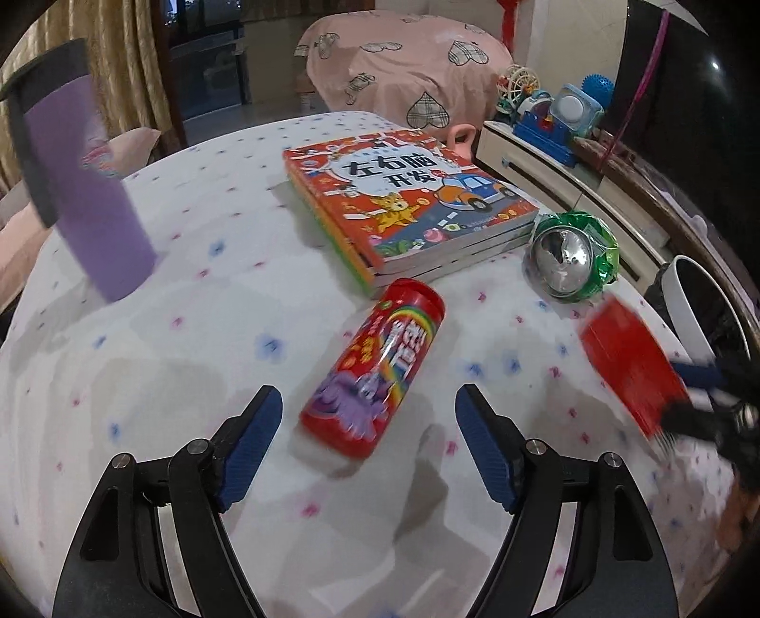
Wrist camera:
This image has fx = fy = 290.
[request] Compute the depth of the spotted tablecloth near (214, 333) in camera coordinates. Use millimeters. Return JSON.
[reply] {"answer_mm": 155}
[request] I'm about to grab the red candy tube. How wide is it? Use millimeters. Return JSON.
[reply] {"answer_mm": 33}
[request] What's the depth of the picture books in this frame? Use millimeters. Return JSON.
[reply] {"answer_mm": 192}
[request] Which of the red candy tube or the crushed green can is the shorter distance from the camera? Return JSON.
[reply] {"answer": "red candy tube"}
